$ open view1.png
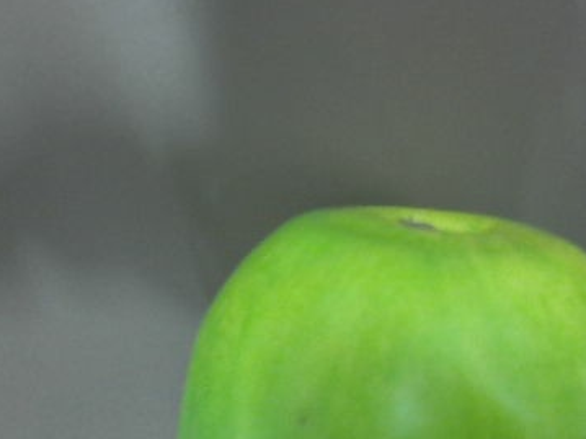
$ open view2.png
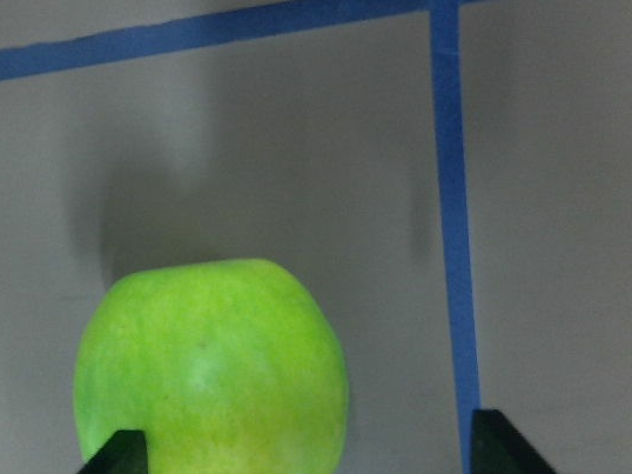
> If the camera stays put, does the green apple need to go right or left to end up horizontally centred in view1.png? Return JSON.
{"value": "left"}
